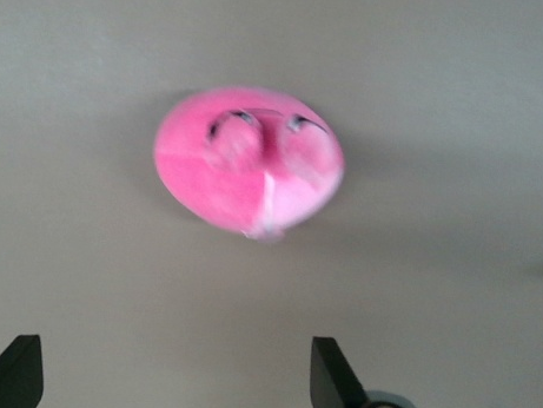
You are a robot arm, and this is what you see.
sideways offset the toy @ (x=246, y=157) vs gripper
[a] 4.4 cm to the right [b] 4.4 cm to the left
[a] 4.4 cm to the right
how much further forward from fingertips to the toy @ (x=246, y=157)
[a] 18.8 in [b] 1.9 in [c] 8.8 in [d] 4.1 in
[c] 8.8 in
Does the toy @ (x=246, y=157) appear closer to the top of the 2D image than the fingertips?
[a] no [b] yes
[b] yes
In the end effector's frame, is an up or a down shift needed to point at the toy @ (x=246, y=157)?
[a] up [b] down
[a] up
